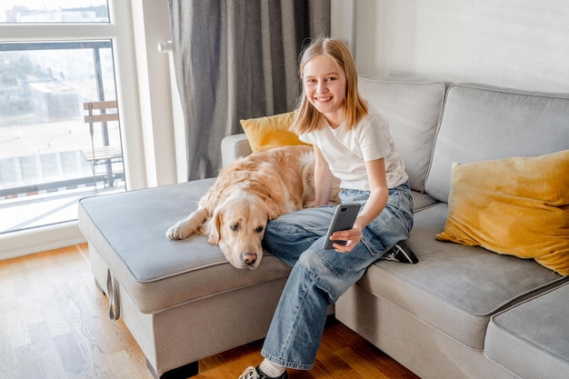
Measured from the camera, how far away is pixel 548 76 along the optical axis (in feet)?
7.55

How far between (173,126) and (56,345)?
1.46m

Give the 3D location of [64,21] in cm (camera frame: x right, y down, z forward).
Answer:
(-121, -92, 299)

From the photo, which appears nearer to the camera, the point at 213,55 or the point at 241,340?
the point at 241,340

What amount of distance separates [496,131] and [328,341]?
106 centimetres

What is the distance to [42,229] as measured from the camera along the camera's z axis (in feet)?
10.2

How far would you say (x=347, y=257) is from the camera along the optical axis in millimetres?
1806

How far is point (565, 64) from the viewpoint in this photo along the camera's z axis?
2238 mm

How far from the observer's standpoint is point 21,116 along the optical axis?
3.02 metres

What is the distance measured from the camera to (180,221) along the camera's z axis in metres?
2.11

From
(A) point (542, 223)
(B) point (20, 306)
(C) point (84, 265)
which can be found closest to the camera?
(A) point (542, 223)

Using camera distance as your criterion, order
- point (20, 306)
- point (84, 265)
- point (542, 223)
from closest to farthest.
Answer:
point (542, 223) → point (20, 306) → point (84, 265)

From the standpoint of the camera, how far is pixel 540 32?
231 cm

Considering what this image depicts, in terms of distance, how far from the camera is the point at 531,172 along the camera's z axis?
1.84 m

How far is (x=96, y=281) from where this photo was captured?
8.54 ft

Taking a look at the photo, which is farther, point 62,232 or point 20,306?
point 62,232

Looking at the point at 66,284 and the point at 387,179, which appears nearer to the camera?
the point at 387,179

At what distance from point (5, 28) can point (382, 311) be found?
2.36 meters

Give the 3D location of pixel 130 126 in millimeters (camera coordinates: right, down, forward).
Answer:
(-930, -379, 3291)

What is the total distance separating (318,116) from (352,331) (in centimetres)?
89

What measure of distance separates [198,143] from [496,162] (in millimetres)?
1683

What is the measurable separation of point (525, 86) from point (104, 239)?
189 cm

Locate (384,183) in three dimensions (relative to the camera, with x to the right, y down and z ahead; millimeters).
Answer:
(343, -22, 1859)
